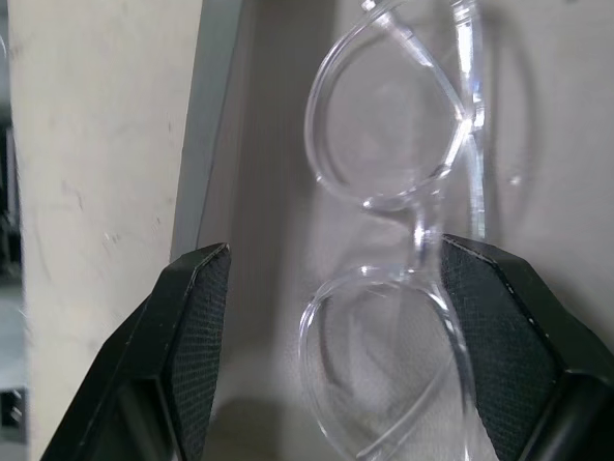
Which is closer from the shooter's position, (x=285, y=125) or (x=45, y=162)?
(x=285, y=125)

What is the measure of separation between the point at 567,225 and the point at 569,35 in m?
0.046

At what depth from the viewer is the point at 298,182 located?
4.82 inches

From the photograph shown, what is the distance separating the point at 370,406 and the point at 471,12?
0.107 metres

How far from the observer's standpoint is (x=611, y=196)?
97 millimetres

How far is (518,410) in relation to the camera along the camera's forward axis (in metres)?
0.069

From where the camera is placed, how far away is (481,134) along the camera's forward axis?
0.344ft

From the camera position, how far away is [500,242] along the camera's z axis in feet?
0.338

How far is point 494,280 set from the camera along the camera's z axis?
0.077 meters

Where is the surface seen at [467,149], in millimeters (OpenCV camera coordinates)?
(40, -20, 105)

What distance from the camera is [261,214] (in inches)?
4.96

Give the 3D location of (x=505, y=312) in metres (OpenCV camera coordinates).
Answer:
(0.034, 0.014, 0.072)

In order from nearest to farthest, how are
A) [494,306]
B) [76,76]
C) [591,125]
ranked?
[494,306]
[591,125]
[76,76]

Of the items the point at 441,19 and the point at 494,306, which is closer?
the point at 494,306

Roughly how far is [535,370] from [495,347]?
0.037 feet

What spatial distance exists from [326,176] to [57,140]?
4.20 inches

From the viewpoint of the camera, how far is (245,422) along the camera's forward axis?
12.8 centimetres
